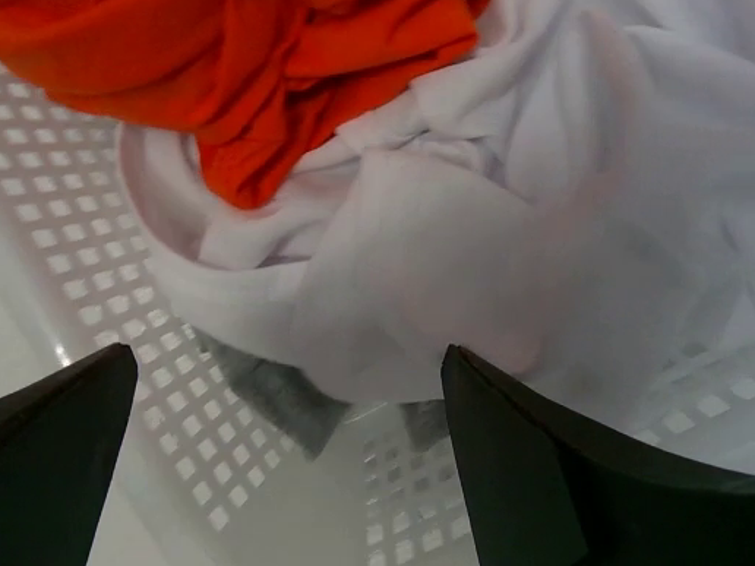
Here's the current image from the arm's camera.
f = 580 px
What is the lateral distance, with direction, from the gripper tips to the white basket seen at (348, 543)? Roughly is fine. Right 2 cm
